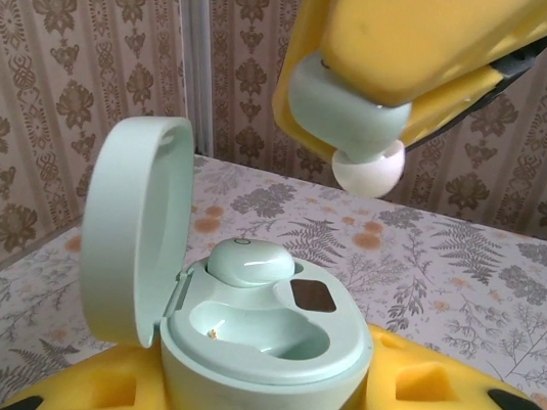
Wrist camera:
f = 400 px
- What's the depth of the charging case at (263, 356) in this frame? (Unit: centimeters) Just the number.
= 6.1
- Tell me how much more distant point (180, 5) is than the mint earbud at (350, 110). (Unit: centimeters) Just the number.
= 66.7
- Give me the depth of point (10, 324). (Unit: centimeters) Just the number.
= 41.9
